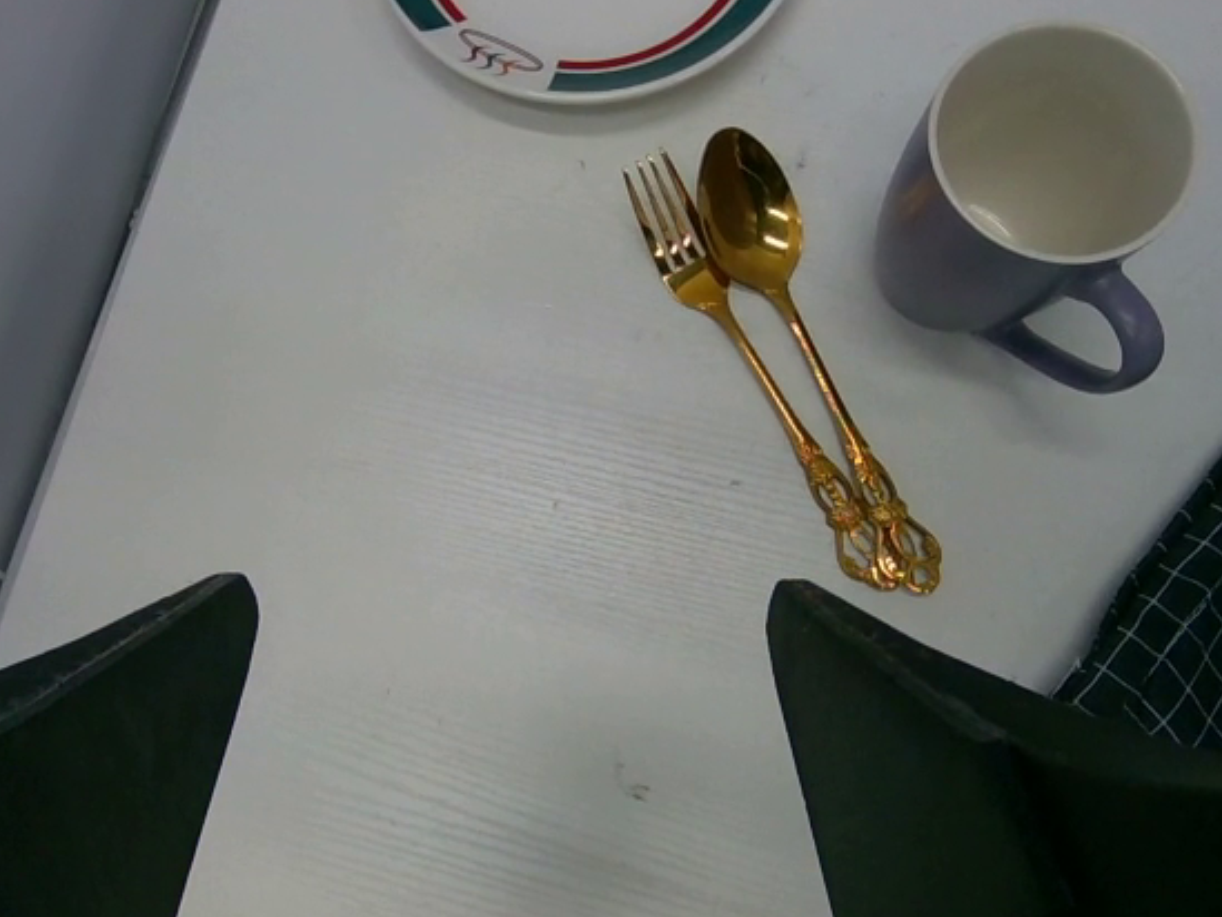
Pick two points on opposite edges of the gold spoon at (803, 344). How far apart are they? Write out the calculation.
Real size ~ 19.6 cm
Edges: (716, 135), (902, 583)
Size in the image = sqrt((902 - 716)**2 + (583 - 135)**2) = 485 px
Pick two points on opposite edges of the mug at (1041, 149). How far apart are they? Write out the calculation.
Real size ~ 11.4 cm
Edges: (1011, 352), (1061, 24)
Size in the image = sqrt((1061 - 1011)**2 + (352 - 24)**2) = 332 px
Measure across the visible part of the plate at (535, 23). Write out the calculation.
Real size ~ 15.8 cm
Edges: (406, 24), (762, 24)
Size in the image = 762 - 406 = 356 px
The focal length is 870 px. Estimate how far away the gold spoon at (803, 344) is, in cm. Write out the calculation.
Distance = focal length * real size / size in the image = 870 * 19.6 / 485 = 35.2 cm
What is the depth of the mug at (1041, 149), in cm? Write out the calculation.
Distance = focal length * real size / size in the image = 870 * 11.4 / 332 = 29.9 cm
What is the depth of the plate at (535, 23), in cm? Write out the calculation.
Distance = focal length * real size / size in the image = 870 * 15.8 / 356 = 38.6 cm
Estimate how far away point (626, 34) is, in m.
0.39
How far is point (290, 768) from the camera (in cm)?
35.7
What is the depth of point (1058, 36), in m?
0.27
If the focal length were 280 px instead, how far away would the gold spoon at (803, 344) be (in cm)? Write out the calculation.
Distance = focal length * real size / size in the image = 280 * 19.6 / 485 = 11.3 cm
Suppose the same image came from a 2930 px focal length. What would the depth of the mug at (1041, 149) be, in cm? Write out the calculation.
Distance = focal length * real size / size in the image = 2930 * 11.4 / 332 = 100.6 cm
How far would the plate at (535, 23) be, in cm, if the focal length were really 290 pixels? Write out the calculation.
Distance = focal length * real size / size in the image = 290 * 15.8 / 356 = 12.9 cm
